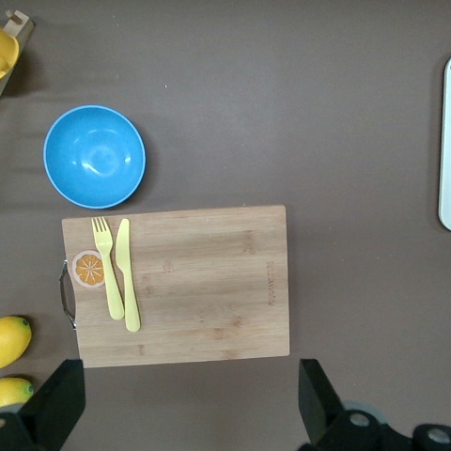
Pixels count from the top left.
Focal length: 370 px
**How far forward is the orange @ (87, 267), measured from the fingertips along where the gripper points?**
That'd be 374 millimetres.

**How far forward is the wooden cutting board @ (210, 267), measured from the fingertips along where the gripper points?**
That'd be 380 millimetres.

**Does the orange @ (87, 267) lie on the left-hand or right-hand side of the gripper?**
My answer: left.

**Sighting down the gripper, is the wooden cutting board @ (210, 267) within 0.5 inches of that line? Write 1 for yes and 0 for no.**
0

